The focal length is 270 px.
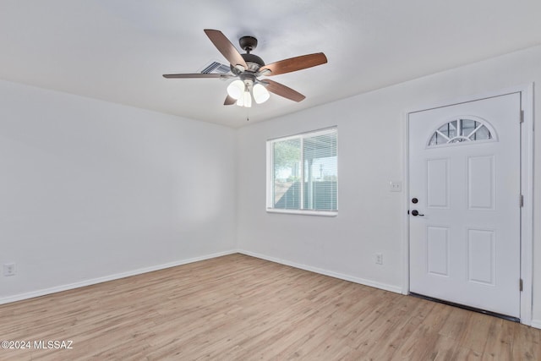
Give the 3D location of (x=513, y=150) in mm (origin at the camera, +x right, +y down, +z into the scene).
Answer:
(2216, -270, 2426)

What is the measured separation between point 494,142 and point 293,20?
219 centimetres

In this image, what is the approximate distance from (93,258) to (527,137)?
494cm

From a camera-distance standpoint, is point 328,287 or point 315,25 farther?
point 328,287

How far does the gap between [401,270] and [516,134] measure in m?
1.75

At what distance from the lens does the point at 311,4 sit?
1.77 meters

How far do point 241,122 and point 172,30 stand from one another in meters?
2.74

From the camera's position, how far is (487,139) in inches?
101

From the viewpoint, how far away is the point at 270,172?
4.81 metres

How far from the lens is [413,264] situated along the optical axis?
299 centimetres

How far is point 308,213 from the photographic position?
4004 mm

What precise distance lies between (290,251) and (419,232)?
1.96 meters

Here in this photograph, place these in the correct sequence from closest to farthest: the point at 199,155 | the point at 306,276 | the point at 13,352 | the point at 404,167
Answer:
the point at 13,352, the point at 404,167, the point at 306,276, the point at 199,155

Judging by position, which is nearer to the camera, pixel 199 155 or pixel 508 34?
pixel 508 34

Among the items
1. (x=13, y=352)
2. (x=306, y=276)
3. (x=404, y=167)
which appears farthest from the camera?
(x=306, y=276)

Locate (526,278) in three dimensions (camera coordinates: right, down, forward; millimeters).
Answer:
(2247, 862, 2338)

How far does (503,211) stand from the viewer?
8.11 ft

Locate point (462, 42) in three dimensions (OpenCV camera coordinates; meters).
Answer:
(1.61, -1.15, 2.23)

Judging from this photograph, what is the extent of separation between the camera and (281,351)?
6.57 feet

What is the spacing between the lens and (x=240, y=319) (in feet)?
8.14

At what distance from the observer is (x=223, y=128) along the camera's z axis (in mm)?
5016

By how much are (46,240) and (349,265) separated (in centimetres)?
376
